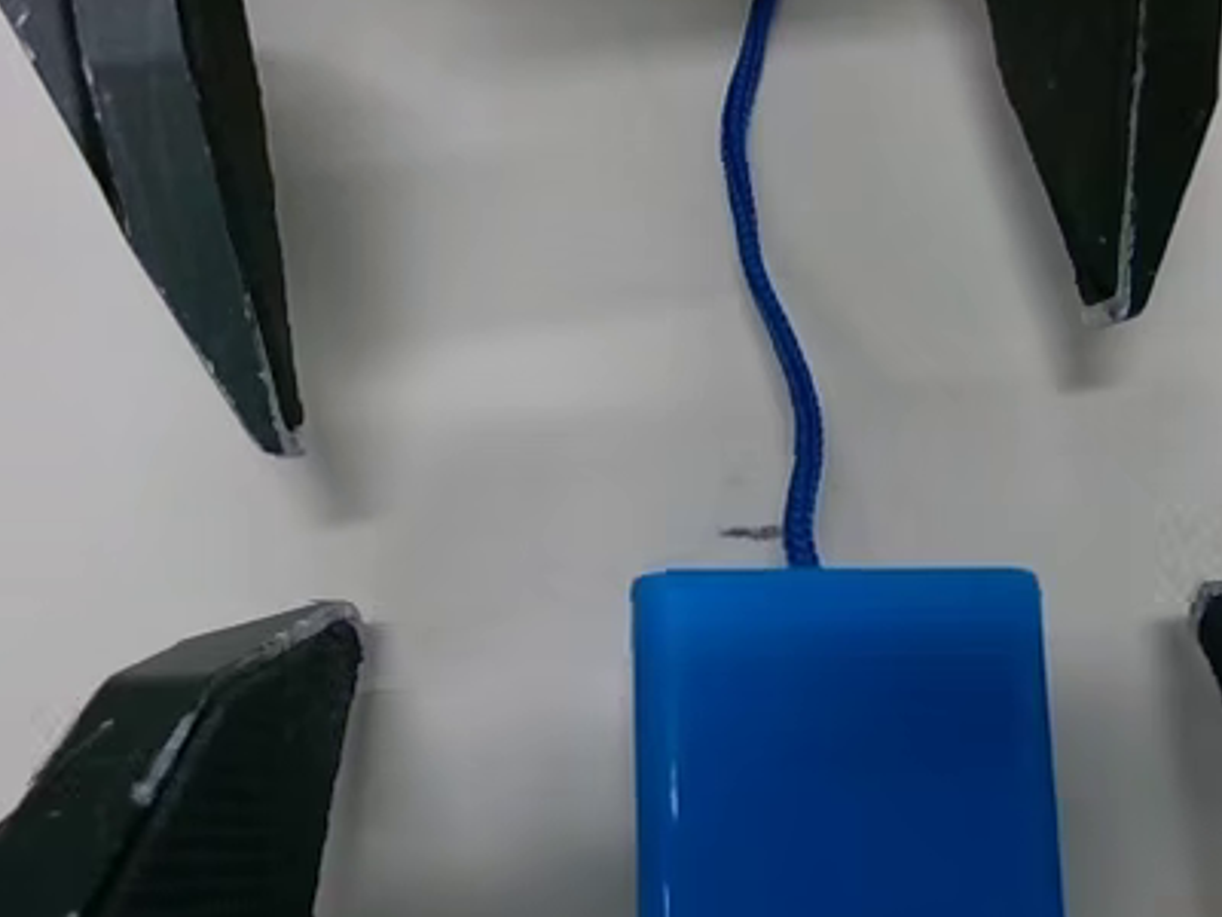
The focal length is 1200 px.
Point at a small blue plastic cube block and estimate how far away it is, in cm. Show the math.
Position in the image: (844, 738)
Edges: (636, 788), (1052, 781)
Size in the image = √((1052 - 636)² + (788 - 781)²) = 416 px
True size ≈ 2.9 cm
Depth = focal length · true size / size in the image = 1200 · 2.9 / 416 = 8.4 cm
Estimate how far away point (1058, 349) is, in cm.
11.7
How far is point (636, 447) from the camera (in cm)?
11.3
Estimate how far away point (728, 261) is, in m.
0.119
